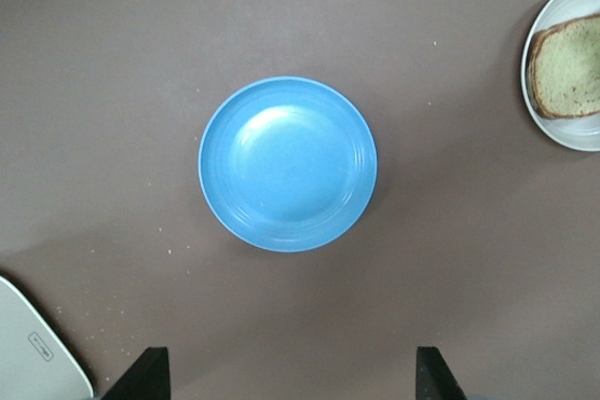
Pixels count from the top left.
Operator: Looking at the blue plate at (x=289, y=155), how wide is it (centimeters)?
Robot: 19.9
